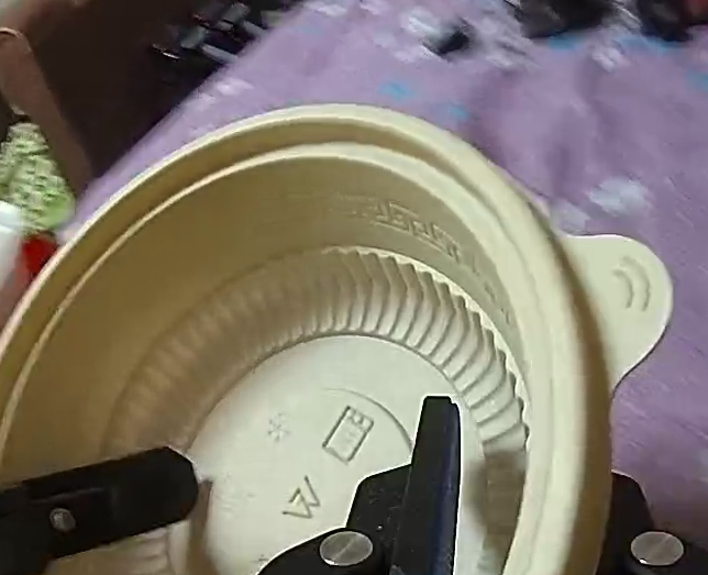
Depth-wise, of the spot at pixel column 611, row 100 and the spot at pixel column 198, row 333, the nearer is the spot at pixel column 198, row 333.
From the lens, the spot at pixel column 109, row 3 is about 1.40 m away.
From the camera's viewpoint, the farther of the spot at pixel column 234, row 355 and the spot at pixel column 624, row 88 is the spot at pixel column 624, row 88.
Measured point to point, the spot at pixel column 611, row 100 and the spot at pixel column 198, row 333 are 0.28 m apart.
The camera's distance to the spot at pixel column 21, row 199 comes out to 1.75 m.
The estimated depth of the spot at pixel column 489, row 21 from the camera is 0.51 m.
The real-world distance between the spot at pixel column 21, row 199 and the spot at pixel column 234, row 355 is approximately 1.84 m.
